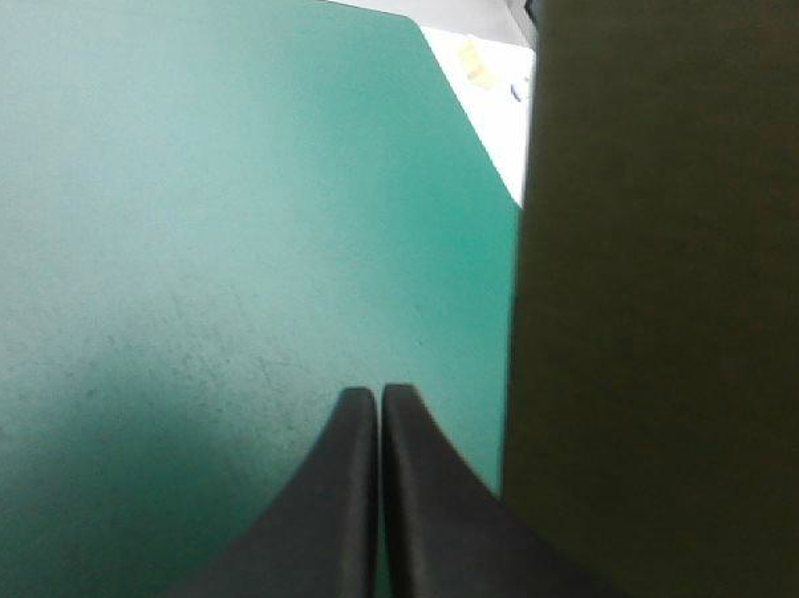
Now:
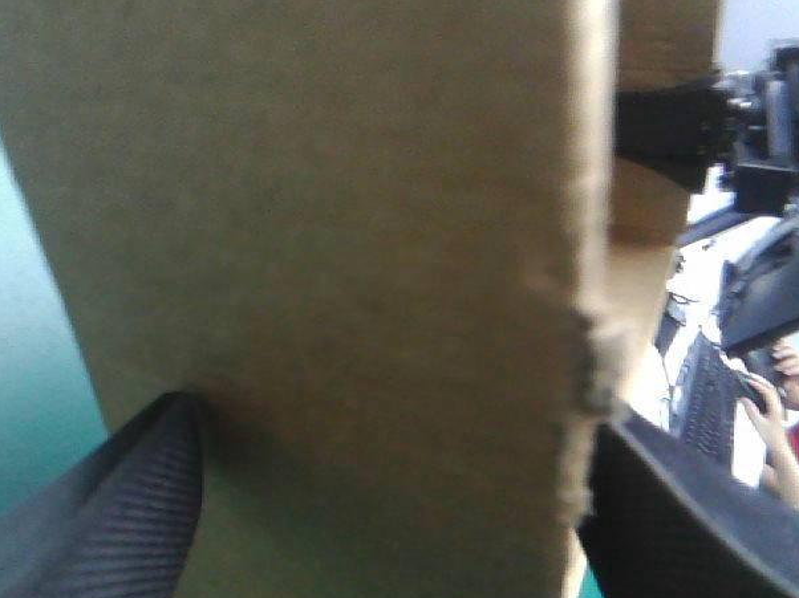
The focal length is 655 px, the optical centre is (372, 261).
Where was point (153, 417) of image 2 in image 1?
on the gripper
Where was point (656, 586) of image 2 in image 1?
on the gripper
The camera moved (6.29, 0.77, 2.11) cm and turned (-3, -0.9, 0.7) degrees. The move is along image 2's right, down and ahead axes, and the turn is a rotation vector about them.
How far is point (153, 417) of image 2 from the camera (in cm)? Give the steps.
In image 1: it moves with the camera, so can't triangulate
Depth by eye ~ 10.3 cm
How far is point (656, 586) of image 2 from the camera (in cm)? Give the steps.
In image 1: it moves with the camera, so can't triangulate
Depth by eye ~ 8.4 cm
